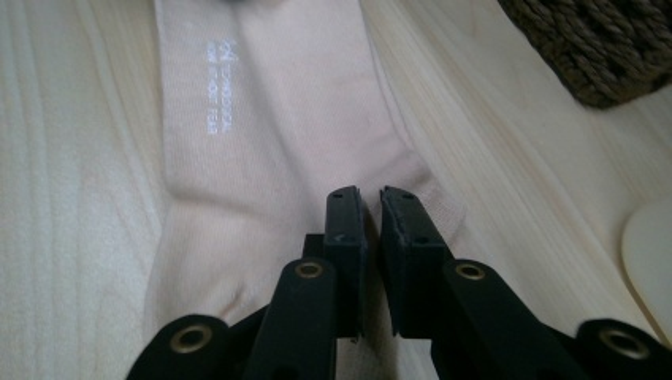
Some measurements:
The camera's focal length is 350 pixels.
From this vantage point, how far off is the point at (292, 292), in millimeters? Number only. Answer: 61
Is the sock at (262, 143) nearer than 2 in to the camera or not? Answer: No
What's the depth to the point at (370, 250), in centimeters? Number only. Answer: 9.4
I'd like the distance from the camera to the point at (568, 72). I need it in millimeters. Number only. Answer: 147
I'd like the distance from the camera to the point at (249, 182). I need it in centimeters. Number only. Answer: 9.6
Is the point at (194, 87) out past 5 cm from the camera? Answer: Yes
